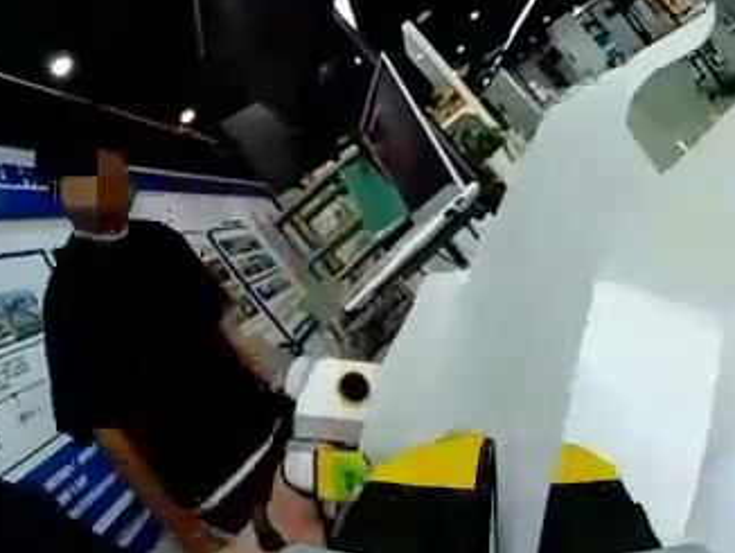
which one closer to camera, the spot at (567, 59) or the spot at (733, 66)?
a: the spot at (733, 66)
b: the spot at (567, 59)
a
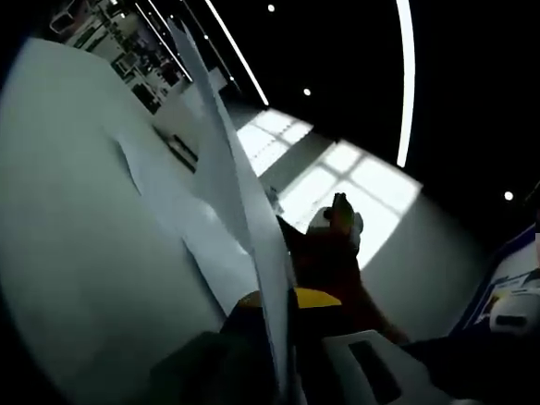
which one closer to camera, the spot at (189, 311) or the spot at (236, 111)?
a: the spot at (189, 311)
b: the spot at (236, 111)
a
